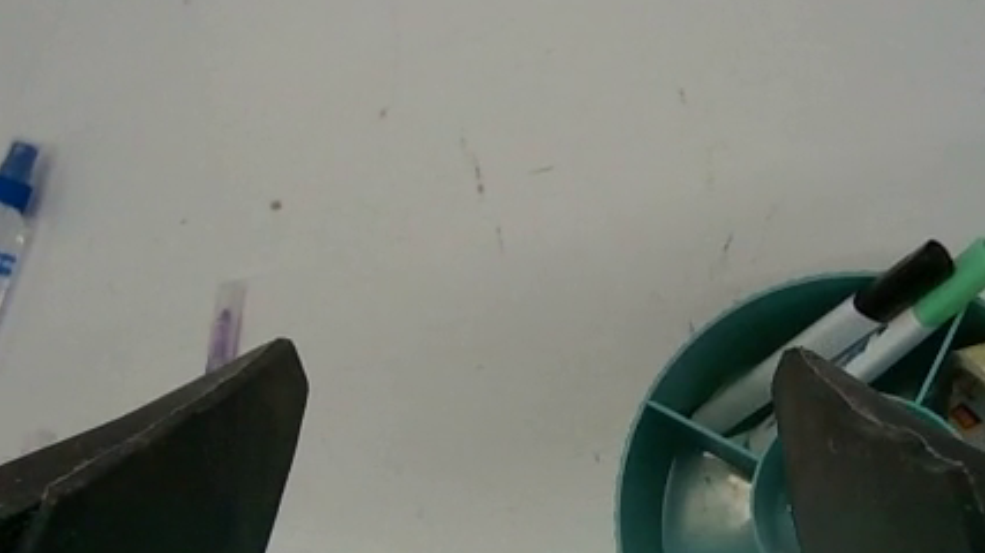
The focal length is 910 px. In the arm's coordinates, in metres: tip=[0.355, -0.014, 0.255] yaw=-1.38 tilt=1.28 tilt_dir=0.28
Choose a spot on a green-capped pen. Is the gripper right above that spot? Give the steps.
Green-capped pen: at (940, 307)
Spot straight below the gripper: (703, 510)
Offset right in the picture ≈ 0.081 m
Offset up in the picture ≈ 0.049 m
Picture right, in the arm's axes = (cos(yaw), sin(yaw)) = (cos(-1.38), sin(-1.38)) = (0.190, -0.982)
Picture up, in the arm's axes = (-sin(yaw), cos(yaw)) = (0.982, 0.190)
Move = offset right * picture right + offset up * picture up = 0.081 * (0.190, -0.982) + 0.049 * (0.982, 0.190) = (0.064, -0.070) m
Target = tip + move = (0.355, -0.014) + (0.064, -0.070) = (0.419, -0.084) m
Distance to move = sqrt(0.064^2 + (-0.070)^2) = 0.095 m
Lined up (within 0.02 m)? 0.095 >= 0.02, so no
